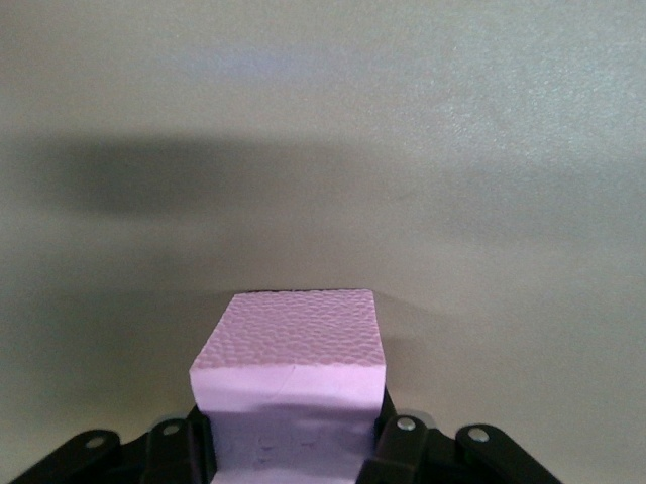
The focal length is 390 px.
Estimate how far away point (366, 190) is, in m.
0.159
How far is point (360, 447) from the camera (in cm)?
12.1
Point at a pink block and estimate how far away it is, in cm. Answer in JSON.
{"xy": [288, 373], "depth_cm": 11.3}
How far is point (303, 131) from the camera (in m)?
0.155
